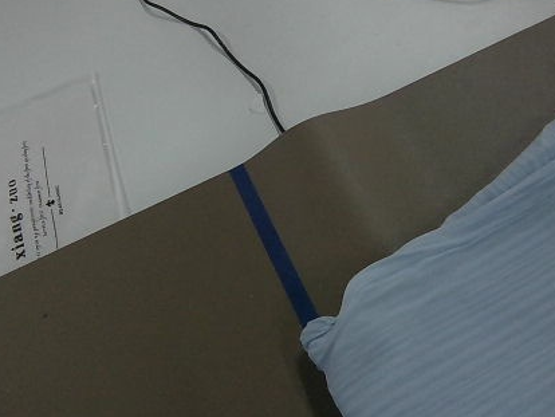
Along the camera's viewing axis, the spot at (410, 111) is 379 millimetres out.
The depth gap between the spot at (331, 156) and the farther spot at (145, 95) is 206 millimetres.
Measured from the camera, the spot at (148, 200) is 512 millimetres away.
